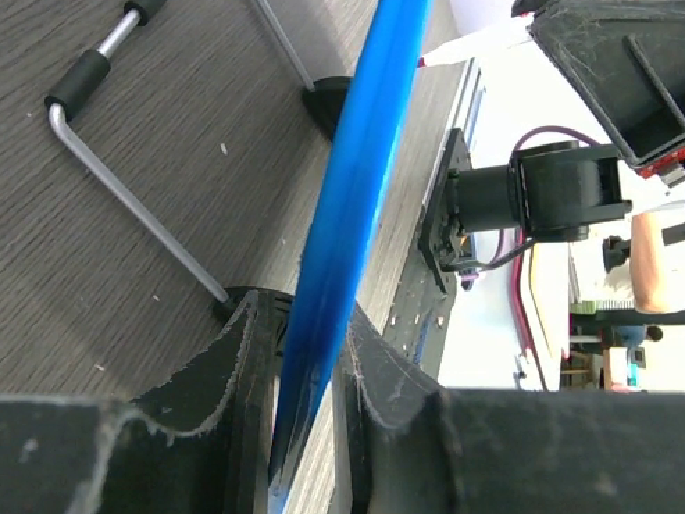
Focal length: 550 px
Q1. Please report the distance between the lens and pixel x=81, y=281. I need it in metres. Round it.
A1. Maybe 0.18 m.

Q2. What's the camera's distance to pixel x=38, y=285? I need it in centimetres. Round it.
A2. Close to 16 cm.

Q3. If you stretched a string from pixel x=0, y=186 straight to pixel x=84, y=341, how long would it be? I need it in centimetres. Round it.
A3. Estimated: 6 cm.

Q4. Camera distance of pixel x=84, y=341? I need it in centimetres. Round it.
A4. The depth is 17 cm.

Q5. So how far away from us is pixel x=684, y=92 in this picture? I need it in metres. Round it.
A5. Approximately 0.22 m.

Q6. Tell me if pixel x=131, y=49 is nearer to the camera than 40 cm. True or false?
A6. true

